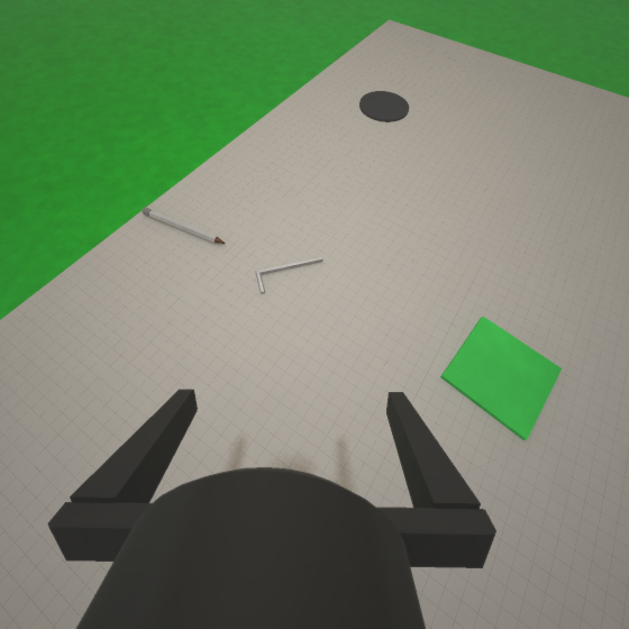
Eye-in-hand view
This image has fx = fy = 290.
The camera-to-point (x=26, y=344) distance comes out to thirty-one centimetres.
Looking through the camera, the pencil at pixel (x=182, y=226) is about thirty-eight centimetres away.
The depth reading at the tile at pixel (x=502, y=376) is thirty centimetres.
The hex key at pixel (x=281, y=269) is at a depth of thirty-six centimetres.
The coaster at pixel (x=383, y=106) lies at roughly fifty-two centimetres from the camera.
